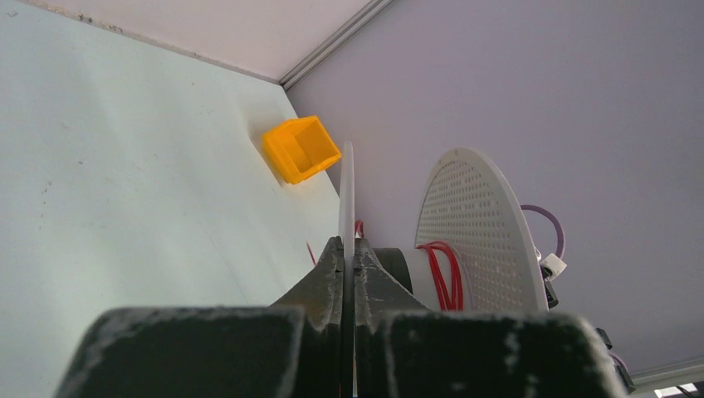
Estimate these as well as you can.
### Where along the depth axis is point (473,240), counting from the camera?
6.8 in

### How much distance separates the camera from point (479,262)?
6.6 in

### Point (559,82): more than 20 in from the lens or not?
yes

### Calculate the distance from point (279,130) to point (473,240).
24.7 in

